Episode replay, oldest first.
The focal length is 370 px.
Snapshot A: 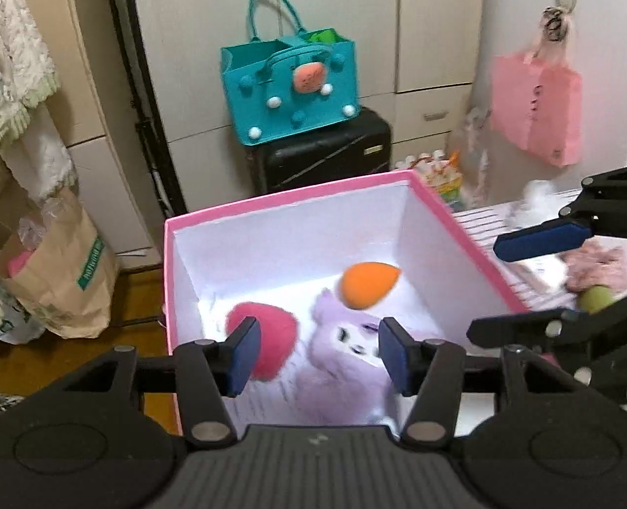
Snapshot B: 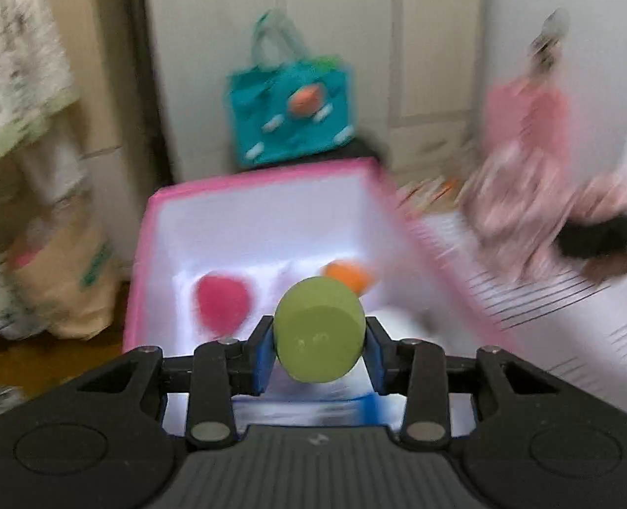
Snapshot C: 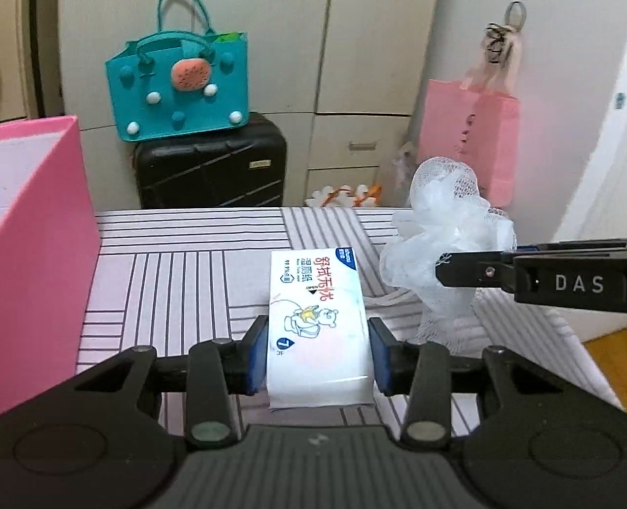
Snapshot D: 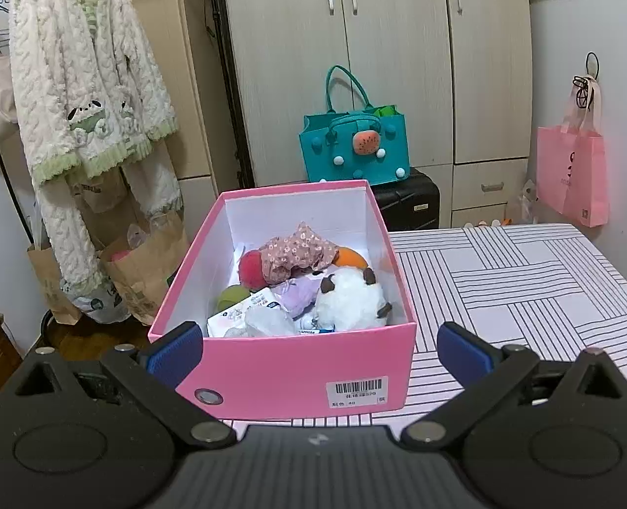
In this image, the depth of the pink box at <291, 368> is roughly 269 millimetres.
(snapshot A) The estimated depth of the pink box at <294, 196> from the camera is 282 millimetres.
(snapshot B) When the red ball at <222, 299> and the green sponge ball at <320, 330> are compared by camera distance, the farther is the red ball.
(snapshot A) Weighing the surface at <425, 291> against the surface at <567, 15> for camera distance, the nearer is the surface at <425, 291>.
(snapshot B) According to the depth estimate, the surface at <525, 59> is 885 millimetres from the camera.
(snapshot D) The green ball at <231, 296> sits 416 millimetres from the camera.
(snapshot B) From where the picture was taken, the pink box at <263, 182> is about 332 millimetres away.
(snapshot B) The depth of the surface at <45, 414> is 56 millimetres.
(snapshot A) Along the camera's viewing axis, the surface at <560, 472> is 42 millimetres out.
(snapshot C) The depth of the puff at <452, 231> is 195 millimetres.
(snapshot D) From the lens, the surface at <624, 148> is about 692 millimetres away.
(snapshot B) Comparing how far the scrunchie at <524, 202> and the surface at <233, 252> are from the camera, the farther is the surface at <233, 252>.
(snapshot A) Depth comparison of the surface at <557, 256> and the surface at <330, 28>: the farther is the surface at <330, 28>.
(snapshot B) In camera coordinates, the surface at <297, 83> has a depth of 768 millimetres.
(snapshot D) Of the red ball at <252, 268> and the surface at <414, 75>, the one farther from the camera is the surface at <414, 75>.
